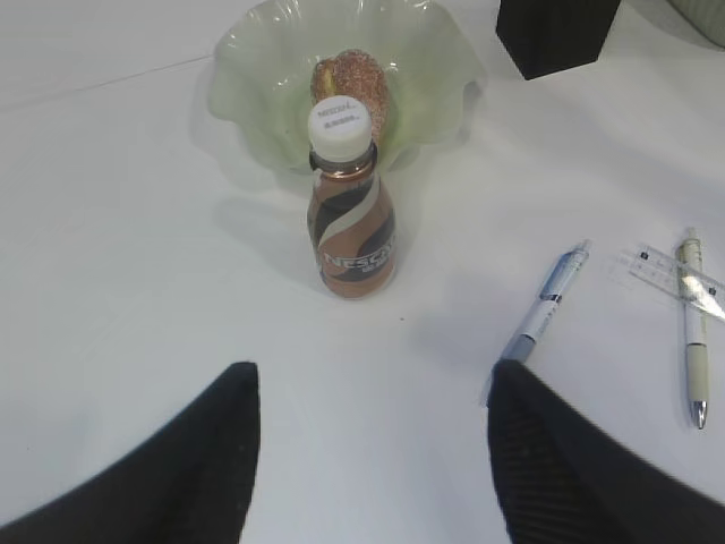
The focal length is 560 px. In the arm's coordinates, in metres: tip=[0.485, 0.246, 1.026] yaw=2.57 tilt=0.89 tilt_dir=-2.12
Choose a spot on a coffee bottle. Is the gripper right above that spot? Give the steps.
Coffee bottle: at (349, 204)
Spot straight below the gripper: (378, 513)
Gap right in the picture ≈ -0.016 m
Gap up in the picture ≈ 0.147 m
Picture right, in the arm's axes = (cos(yaw), sin(yaw)) = (cos(2.57), sin(2.57)) = (-0.841, 0.541)
Picture up, in the arm's axes = (-sin(yaw), cos(yaw)) = (-0.541, -0.841)
Move = gap right × picture right + gap up × picture up = -0.016 × (-0.841, 0.541) + 0.147 × (-0.541, -0.841) = (-0.066, -0.132) m
Goal = tip + move = (0.485, 0.246) + (-0.066, -0.132) = (0.419, 0.114) m
Length of the move = √((-0.066)² + (-0.132)²) = 0.148 m
Lined up (within 0.02 m)? 0.148 ≥ 0.02, so no
